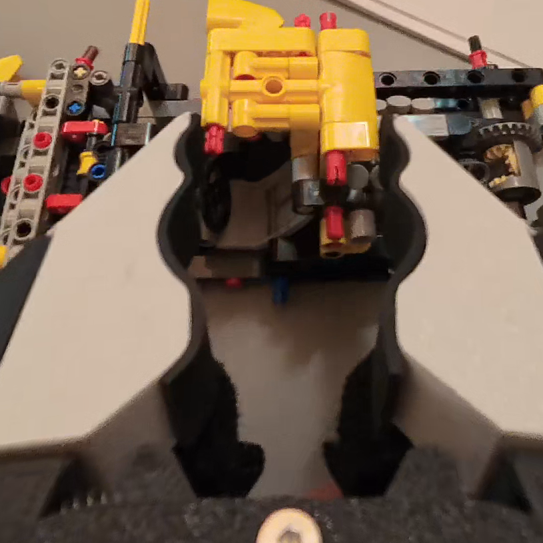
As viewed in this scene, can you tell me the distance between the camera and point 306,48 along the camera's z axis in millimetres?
140

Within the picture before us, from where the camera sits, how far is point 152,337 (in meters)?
0.078

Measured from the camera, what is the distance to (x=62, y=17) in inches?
9.10

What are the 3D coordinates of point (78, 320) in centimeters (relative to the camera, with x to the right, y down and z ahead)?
(-2.7, 0.6, 8.1)

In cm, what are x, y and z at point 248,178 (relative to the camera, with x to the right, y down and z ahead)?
(-0.7, -3.1, 17.0)

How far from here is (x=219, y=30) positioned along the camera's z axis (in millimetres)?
143

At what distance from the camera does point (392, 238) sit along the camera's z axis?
0.108 metres

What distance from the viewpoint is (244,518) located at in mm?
57

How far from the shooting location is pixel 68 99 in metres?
0.183

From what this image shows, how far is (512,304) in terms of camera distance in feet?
0.261

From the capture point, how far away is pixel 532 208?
0.627 feet
